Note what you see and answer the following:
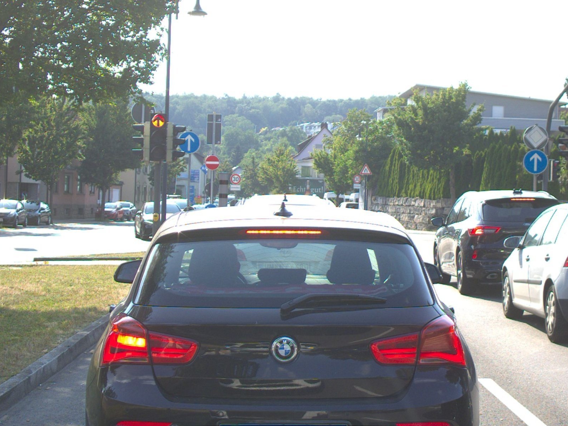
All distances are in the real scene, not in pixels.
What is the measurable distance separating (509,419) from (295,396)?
3862 millimetres

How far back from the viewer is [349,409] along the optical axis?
4856 millimetres

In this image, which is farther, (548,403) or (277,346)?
(548,403)

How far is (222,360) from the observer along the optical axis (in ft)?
16.1

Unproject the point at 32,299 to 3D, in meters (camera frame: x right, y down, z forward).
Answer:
(-3.35, 1.15, 16.18)

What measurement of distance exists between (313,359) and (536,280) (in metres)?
9.39

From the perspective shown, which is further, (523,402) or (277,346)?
(523,402)

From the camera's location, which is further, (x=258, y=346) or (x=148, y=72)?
(x=148, y=72)

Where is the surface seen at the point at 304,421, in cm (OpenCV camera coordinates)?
(8, 81, 474)

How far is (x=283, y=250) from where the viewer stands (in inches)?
202

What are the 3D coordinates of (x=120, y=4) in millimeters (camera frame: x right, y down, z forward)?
(-2205, -2783, 16347)

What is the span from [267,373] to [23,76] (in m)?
12.3

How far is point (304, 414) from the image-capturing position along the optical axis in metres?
4.84

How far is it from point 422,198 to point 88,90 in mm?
55798

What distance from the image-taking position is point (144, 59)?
1667 cm

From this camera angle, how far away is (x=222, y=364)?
4900 mm

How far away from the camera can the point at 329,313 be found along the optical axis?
496cm

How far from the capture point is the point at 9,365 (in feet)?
32.0

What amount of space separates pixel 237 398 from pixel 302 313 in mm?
440

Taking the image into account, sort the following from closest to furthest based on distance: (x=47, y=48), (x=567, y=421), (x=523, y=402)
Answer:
1. (x=567, y=421)
2. (x=523, y=402)
3. (x=47, y=48)

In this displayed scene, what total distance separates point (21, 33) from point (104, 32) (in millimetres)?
1195

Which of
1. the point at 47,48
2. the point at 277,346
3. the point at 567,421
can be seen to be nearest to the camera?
the point at 277,346

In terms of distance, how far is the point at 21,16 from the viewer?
1495 centimetres
